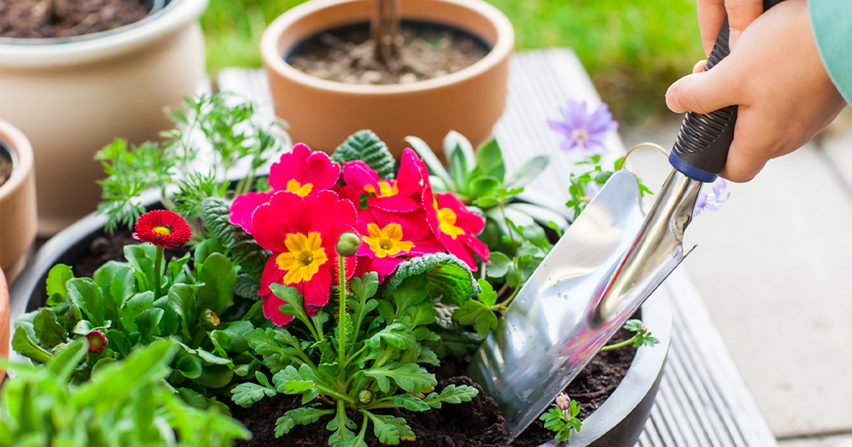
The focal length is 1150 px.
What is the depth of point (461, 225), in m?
0.68
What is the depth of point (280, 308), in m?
0.61
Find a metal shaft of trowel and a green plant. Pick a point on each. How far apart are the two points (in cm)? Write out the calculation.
Metal shaft of trowel: pixel (651, 247), depth ~ 60.2 cm
Green plant: pixel (150, 318), depth ~ 61.1 cm
Difference across the image ~ 26.7 cm
Depth difference = 61.1 - 60.2 = 0.9 cm
Straight-line distance = sqrt(difference across the image**2 + depth difference**2) = sqrt(26.7**2 + 0.9**2) = 26.7 cm
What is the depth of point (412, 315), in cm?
61.1
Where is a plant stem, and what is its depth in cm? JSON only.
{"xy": [341, 319], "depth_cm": 56.7}
